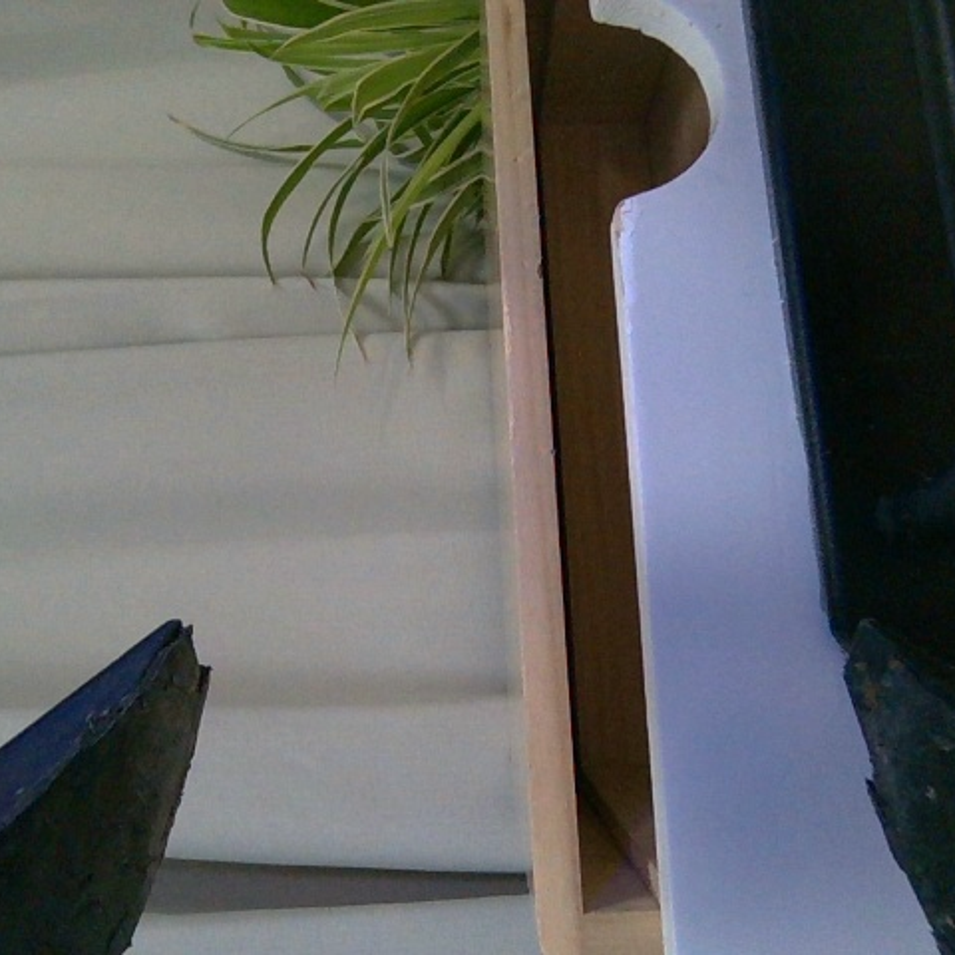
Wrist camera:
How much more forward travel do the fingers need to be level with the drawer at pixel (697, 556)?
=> 2.0 centimeters
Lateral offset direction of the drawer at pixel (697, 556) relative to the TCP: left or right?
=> right
